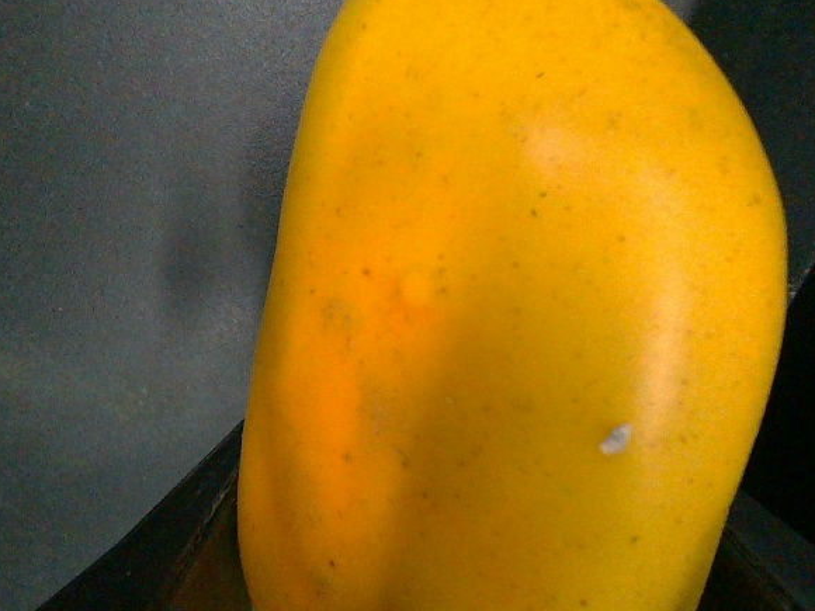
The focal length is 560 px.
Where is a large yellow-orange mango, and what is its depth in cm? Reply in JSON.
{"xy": [513, 325], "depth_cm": 5.7}
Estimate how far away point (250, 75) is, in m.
0.111
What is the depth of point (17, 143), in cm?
11.5
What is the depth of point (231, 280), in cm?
12.7
